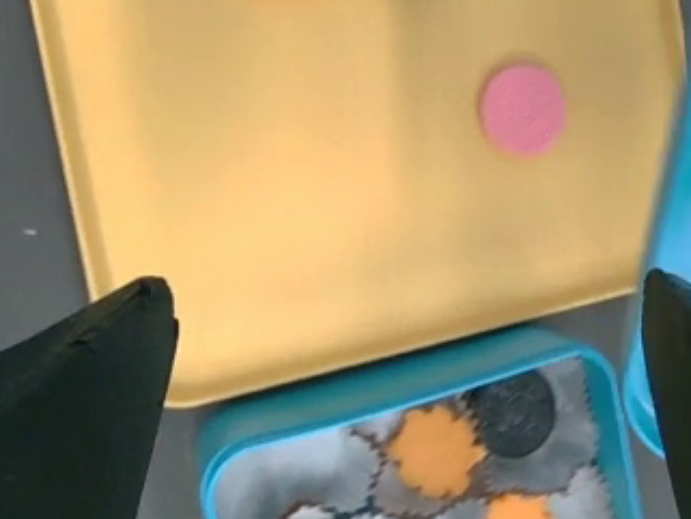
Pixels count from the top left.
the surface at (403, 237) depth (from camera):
40 cm
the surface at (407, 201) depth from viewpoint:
40 cm
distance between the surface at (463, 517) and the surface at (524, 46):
23 cm
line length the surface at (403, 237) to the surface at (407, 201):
2 cm
